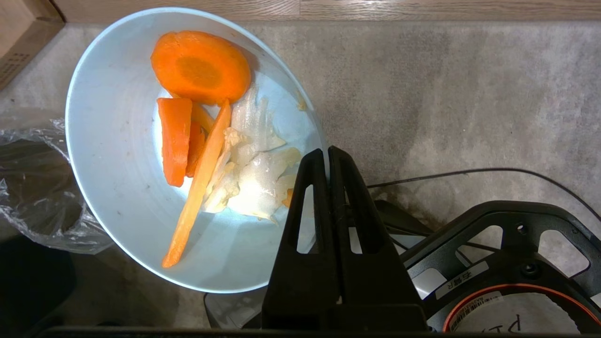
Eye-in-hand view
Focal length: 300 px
Tell me how wide the round carrot slice at column 201, row 68 is. (Unit: meters) -> 0.040 m.
What's the distance to the round carrot slice at column 201, row 68 from the camera position (meters)? -> 0.125 m.
How far from the camera would you say the bowl at column 224, row 265 is (meters)? -> 0.145 m.
